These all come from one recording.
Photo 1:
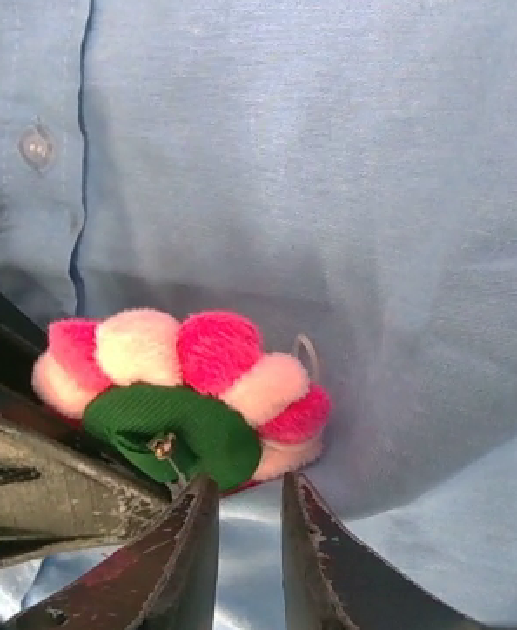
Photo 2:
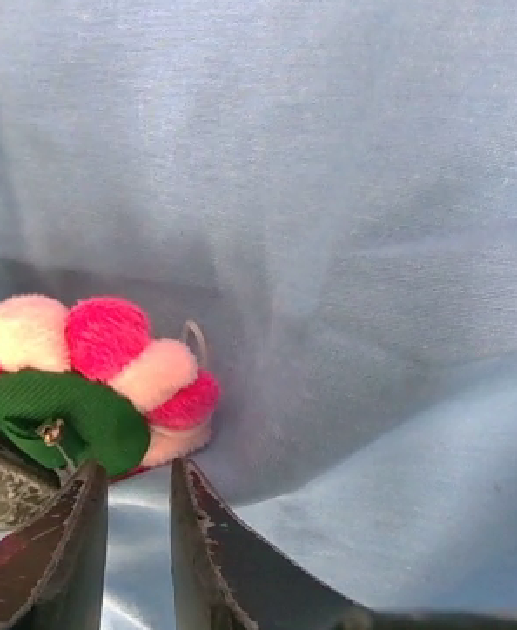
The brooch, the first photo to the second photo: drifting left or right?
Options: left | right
left
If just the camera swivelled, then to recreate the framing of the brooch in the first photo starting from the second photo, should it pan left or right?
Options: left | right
left
